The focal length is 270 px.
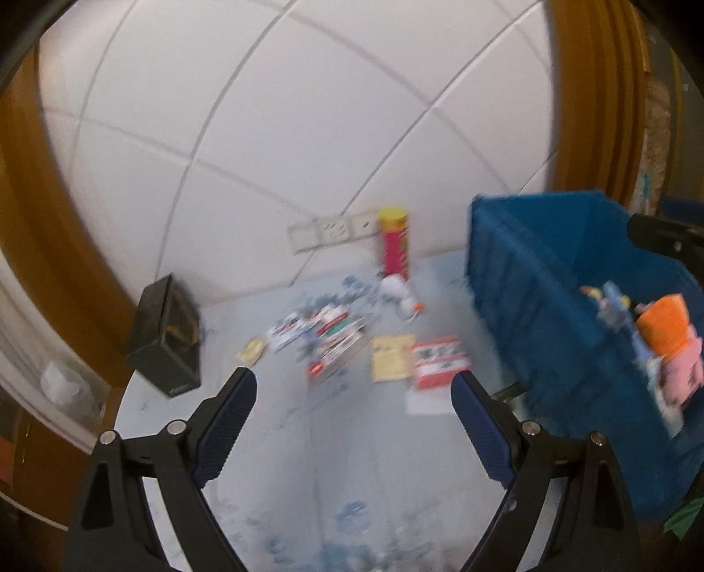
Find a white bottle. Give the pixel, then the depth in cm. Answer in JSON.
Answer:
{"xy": [398, 293], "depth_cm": 63.4}

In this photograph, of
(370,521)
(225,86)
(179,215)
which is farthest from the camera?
(179,215)

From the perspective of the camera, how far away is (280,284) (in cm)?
80.1

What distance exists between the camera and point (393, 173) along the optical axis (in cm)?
62.7

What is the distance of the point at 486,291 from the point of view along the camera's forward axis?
44.4cm

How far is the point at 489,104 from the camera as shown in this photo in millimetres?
505

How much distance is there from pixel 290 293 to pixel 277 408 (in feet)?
1.131

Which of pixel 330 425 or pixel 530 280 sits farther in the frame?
pixel 330 425

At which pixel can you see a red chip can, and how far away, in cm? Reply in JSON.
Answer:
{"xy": [395, 247], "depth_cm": 63.1}

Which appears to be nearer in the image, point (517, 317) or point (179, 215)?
point (517, 317)

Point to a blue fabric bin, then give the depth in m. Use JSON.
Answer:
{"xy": [550, 299], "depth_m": 0.265}

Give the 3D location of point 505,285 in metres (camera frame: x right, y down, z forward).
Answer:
(0.240, -0.017, 0.371)

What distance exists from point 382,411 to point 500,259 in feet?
1.119

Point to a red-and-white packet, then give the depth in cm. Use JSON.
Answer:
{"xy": [440, 361], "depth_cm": 47.4}

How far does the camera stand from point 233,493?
0.379 metres

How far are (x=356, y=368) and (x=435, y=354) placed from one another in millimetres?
170

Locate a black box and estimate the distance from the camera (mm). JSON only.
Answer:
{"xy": [165, 339], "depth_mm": 481}

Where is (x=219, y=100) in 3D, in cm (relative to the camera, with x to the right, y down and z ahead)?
(-28.7, -43.1, 42.7)

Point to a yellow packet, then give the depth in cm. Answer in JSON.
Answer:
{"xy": [389, 356], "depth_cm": 55.3}

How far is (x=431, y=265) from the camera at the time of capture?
74.9cm

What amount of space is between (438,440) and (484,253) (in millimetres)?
338

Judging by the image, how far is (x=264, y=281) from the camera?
2.567 feet

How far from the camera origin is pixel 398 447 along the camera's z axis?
0.422 m
